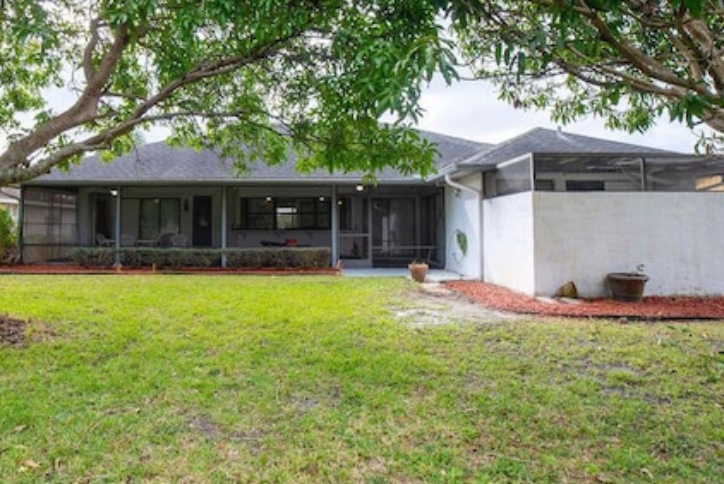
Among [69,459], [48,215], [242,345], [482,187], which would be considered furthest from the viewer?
[48,215]

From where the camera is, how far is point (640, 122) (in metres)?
7.46

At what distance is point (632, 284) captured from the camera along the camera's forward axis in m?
9.56

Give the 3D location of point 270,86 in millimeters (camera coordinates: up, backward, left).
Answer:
(2438, -7391, 1456)

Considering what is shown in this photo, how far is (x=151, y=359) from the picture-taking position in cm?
548

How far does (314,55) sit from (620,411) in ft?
15.5

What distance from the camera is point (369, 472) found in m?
3.35

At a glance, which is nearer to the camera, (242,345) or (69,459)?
(69,459)

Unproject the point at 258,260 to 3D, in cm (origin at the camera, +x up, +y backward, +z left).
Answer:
(-51, -1427, 310)

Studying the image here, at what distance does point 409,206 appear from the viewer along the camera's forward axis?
684 inches

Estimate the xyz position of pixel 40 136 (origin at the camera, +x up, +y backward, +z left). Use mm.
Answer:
(1367, -5845, 4211)

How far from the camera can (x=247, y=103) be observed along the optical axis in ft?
25.1

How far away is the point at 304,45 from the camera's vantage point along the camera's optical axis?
19.1 ft

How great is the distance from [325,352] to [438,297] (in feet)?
14.7

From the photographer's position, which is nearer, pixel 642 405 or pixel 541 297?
pixel 642 405

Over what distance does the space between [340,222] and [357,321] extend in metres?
9.48

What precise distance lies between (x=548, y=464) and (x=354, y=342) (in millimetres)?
3210

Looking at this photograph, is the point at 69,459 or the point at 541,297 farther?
the point at 541,297

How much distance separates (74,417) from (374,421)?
2434 mm

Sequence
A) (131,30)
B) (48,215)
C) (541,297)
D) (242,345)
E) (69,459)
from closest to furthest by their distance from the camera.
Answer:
(69,459) → (131,30) → (242,345) → (541,297) → (48,215)

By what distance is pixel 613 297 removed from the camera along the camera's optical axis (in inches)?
390

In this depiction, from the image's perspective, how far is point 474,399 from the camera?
15.5ft

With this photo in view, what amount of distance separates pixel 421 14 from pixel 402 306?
5521mm
